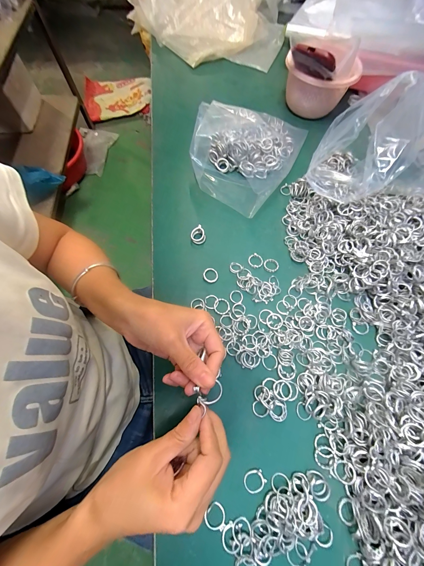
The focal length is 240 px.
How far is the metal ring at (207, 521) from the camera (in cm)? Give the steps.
Edge pixels: (214, 501), (214, 531)
True size ≈ 3.2 cm
Apparent size = 531 − 501 = 30 px
Depth = focal length × true size ÷ apparent size = 240 × 3.2 ÷ 30 = 25.6 cm
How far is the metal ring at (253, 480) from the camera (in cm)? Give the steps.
Edge pixels: (254, 468), (254, 494)
True size ≈ 2.9 cm
Apparent size = 494 − 468 = 26 px
Depth = focal length × true size ÷ apparent size = 240 × 2.9 ÷ 26 = 26.8 cm
